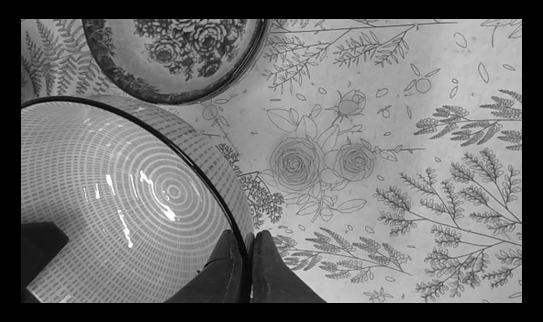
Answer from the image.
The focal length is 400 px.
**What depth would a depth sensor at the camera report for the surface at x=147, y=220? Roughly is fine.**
Depth: 179 mm.

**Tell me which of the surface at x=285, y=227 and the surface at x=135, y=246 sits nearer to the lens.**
The surface at x=135, y=246 is closest.

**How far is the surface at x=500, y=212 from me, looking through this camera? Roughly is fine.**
About 254 mm from the camera.

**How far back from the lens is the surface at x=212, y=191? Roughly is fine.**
Approximately 116 mm.

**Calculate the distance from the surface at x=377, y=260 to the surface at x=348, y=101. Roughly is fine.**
The distance is about 112 mm.

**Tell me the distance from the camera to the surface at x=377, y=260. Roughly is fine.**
276 mm.

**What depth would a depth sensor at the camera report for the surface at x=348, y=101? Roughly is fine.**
Estimated at 278 mm.

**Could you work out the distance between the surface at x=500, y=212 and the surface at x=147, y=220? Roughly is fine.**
It comes to 215 mm.

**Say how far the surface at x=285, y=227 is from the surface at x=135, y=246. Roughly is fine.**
Best guess: 136 mm.

